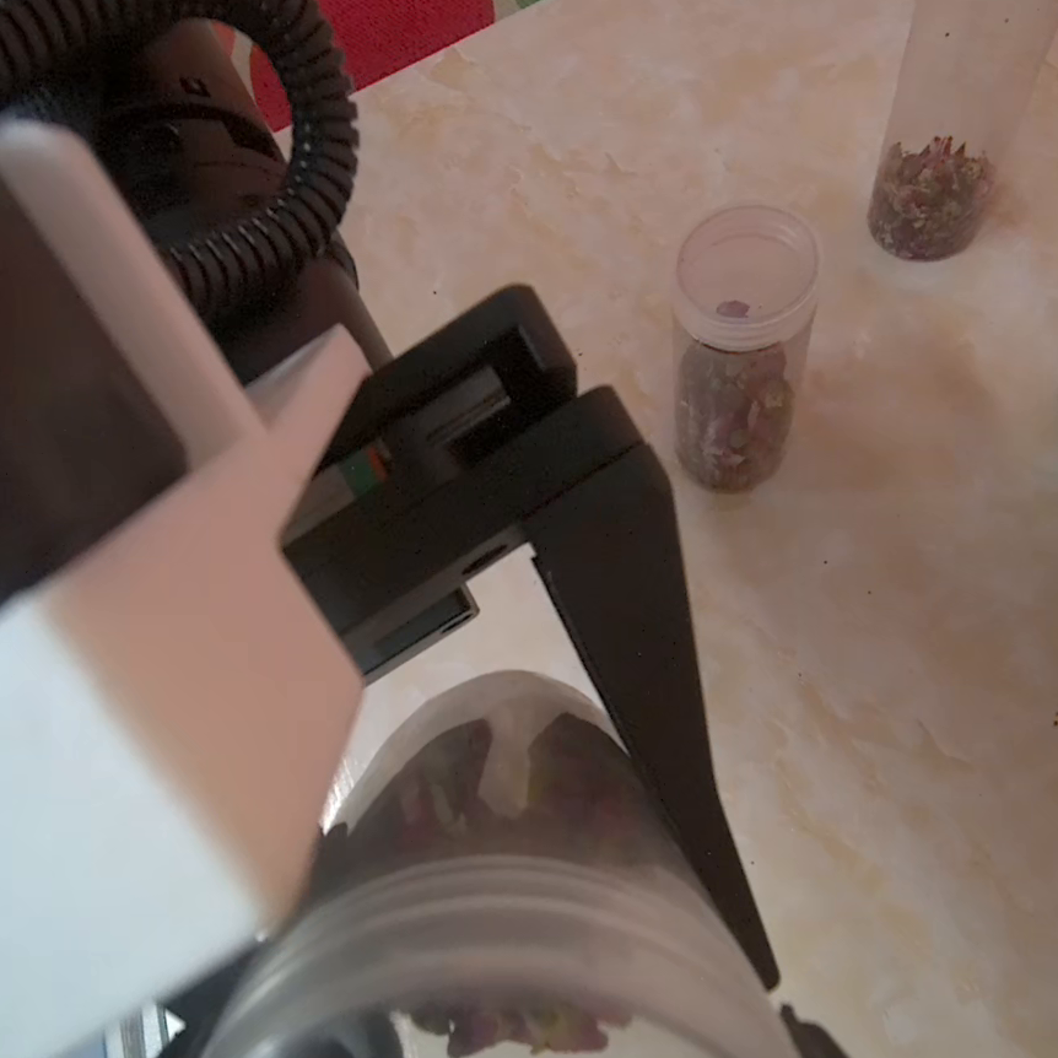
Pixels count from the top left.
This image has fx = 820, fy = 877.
Tell me the distance from the viewpoint to the tall jar seen at (939, 88). 14.0 inches
Estimate the short jar seen at (744, 347)'s real width, not how big it looks in the image. 1.9 inches
How long is the short jar seen at (744, 347), measured along its longest visible side? 4.8 inches
